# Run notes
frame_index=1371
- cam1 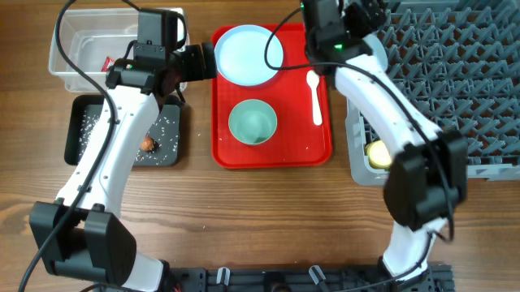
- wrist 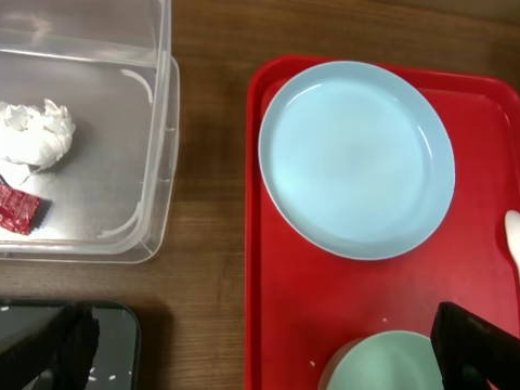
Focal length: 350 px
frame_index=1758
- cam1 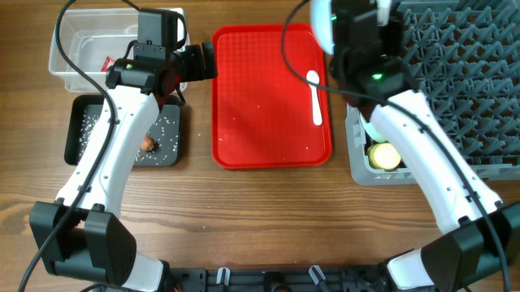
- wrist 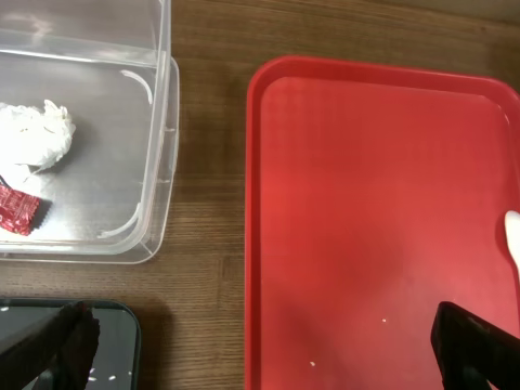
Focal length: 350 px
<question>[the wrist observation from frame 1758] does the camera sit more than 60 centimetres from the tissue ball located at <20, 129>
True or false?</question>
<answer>False.</answer>
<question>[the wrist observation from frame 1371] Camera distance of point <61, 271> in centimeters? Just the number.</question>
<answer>27.5</answer>
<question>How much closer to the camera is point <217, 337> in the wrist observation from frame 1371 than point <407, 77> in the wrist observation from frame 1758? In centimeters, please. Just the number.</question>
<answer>7.7</answer>
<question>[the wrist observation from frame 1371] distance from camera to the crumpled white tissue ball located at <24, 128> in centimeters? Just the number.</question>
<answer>26.3</answer>
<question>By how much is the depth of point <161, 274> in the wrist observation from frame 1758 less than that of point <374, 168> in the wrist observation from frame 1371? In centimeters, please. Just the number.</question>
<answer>4.7</answer>
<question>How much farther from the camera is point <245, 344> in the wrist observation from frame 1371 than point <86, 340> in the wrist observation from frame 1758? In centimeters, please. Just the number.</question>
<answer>17.8</answer>
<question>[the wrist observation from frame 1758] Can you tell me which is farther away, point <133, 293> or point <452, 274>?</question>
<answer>point <452, 274></answer>
